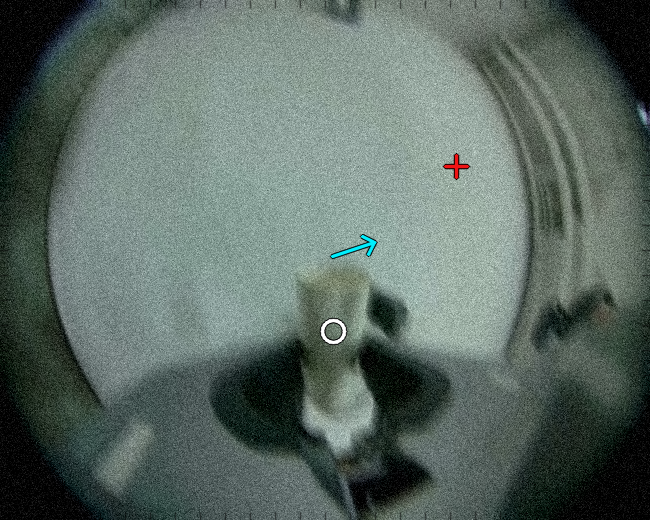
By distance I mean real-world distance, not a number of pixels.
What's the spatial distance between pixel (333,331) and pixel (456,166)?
42.7 cm
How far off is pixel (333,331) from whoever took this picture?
8.8 cm
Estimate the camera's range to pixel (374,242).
23.4 cm
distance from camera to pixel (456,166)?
25.6 cm
